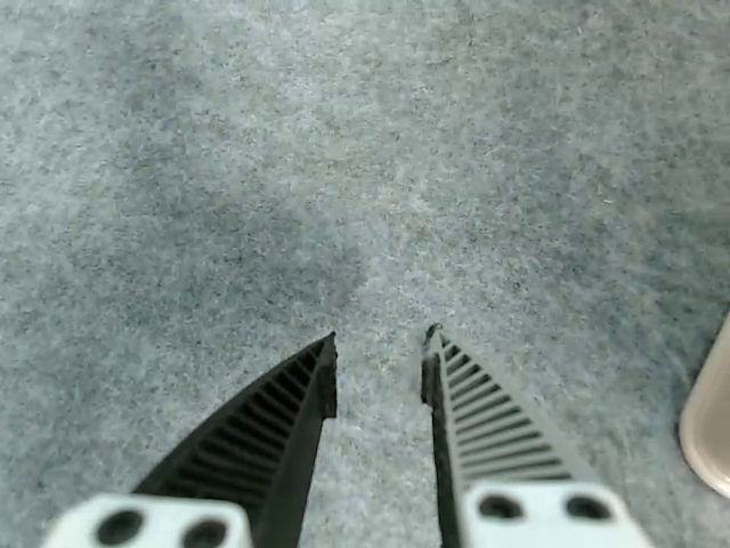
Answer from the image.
the tabletop at (343, 137) ↔ pixel (404, 367) distance (cm) ... 9
range pixel (61, 288) to pixel (163, 381) (cm) ... 5
the tabletop at (343, 137) camera range (cm) ... 19
pixel (294, 183) range from camera (cm) ... 19
sensor-to-pixel (597, 97) distance (cm) ... 19
